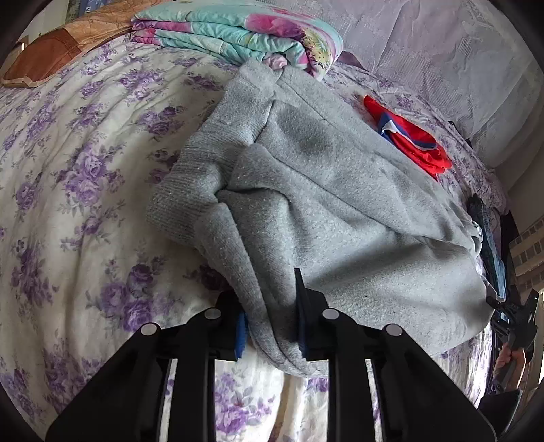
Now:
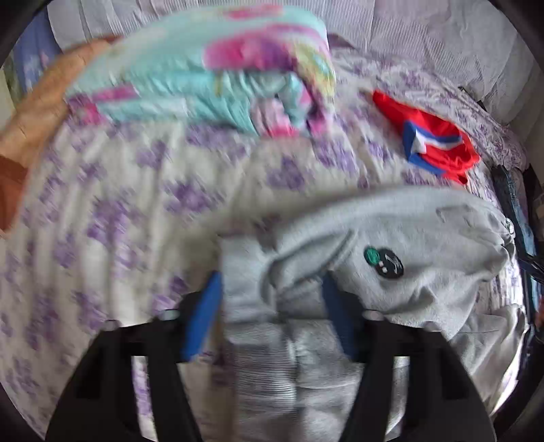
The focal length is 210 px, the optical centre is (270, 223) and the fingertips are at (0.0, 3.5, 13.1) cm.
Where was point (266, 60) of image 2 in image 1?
[285, 31]
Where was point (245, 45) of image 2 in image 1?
[276, 20]
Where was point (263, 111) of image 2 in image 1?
[272, 60]
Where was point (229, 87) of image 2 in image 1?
[255, 41]
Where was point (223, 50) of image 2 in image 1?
[261, 19]
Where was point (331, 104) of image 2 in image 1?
[320, 68]
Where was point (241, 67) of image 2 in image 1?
[268, 31]
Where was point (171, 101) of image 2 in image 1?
[213, 41]
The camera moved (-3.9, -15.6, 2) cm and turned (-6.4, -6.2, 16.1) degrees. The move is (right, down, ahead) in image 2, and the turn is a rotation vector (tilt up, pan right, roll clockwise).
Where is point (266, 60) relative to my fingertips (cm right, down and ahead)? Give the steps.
Same point in image 1: (285, 31)
Lens distortion: too large to triangulate
Estimated depth ≈ 17.1 cm
Right of the camera ≈ -0.4 cm
Down from the camera ≈ -17.0 cm
From the fingertips = (right, down, depth) − fingertips = (-0.4, -17.0, 17.1) − (0.0, 3.5, 13.1) = (-0.4, -20.5, 4.0) cm
Between the fingers? no
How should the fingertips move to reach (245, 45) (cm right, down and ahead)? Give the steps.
Same point in image 1: (276, 20)
Lens distortion: too large to triangulate
Estimated depth ≈ 16.3 cm
Right of the camera ≈ -2.6 cm
Down from the camera ≈ -19.0 cm
From the fingertips = (right, down, depth) − fingertips = (-2.6, -19.0, 16.3) − (0.0, 3.5, 13.1) = (-2.6, -22.5, 3.2) cm
Between the fingers? no
